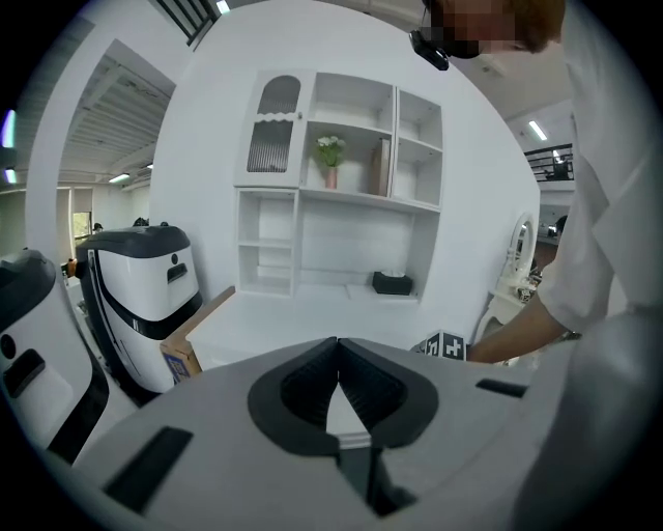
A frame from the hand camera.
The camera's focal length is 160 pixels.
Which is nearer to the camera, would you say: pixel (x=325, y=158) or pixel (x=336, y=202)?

pixel (x=325, y=158)

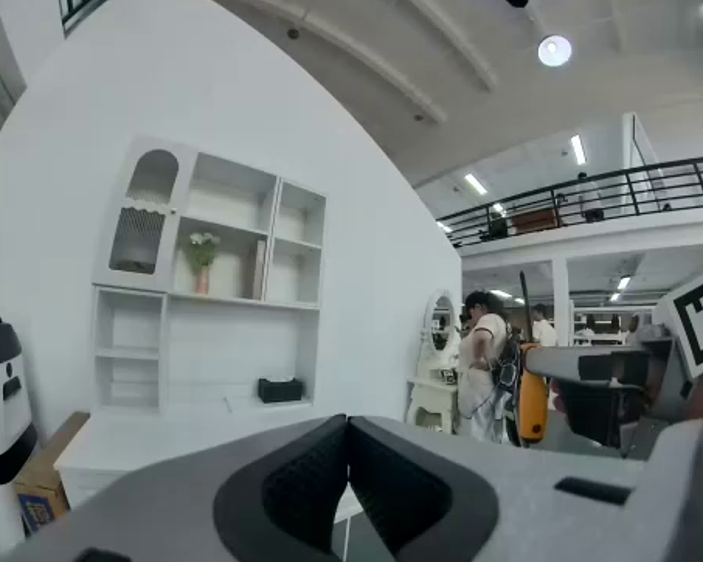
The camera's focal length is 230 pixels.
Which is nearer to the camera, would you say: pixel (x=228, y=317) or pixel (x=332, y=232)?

pixel (x=228, y=317)

